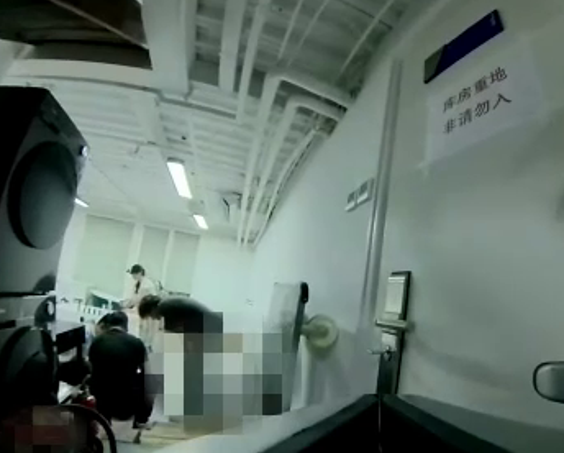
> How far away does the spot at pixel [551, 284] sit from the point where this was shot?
0.19 m
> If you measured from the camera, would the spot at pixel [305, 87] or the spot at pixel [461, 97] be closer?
the spot at pixel [461, 97]
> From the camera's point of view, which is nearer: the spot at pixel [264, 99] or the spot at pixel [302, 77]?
the spot at pixel [302, 77]
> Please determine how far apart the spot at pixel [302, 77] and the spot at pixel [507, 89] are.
1.23 m
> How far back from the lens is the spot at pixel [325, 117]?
1.73 m
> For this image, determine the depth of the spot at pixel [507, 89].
0.34 m
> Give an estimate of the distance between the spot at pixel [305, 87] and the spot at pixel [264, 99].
0.33 m
